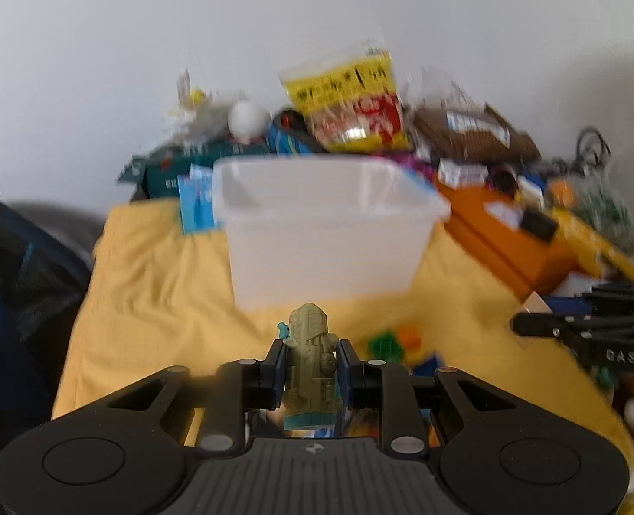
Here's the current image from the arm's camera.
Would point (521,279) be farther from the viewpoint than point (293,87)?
No
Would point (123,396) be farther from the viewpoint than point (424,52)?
No
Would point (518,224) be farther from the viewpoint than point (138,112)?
No
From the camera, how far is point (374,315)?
403 millimeters
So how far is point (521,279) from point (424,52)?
680 millimeters
